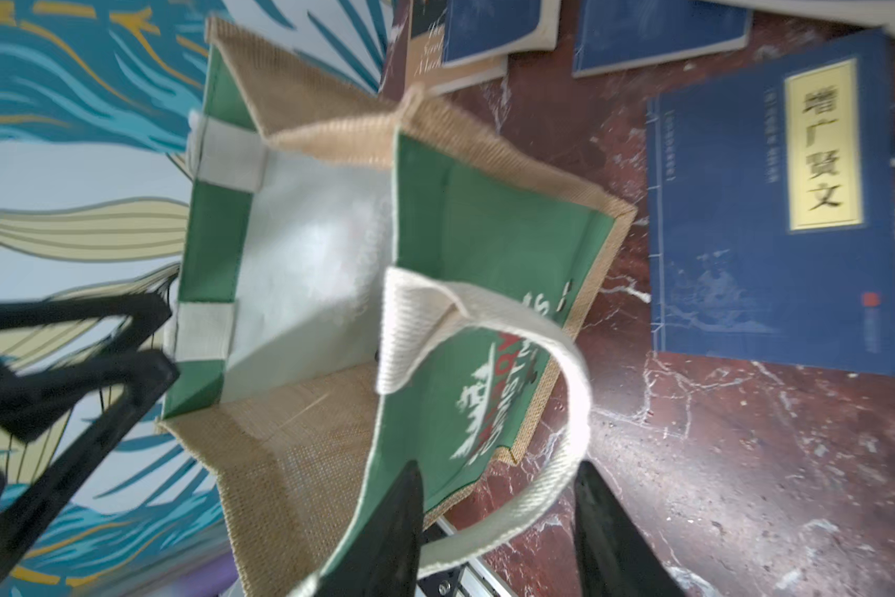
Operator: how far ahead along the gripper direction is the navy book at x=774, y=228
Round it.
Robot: Still 16 cm.
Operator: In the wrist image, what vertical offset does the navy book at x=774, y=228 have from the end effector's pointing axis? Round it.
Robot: Jog 1 cm up.
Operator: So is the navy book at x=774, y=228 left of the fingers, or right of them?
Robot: My answer: right.
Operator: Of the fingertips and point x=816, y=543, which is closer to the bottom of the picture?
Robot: Point x=816, y=543 is closer to the bottom edge than the fingertips.
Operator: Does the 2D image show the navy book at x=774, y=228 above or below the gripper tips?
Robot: In the 2D image, the navy book at x=774, y=228 is above the gripper tips.
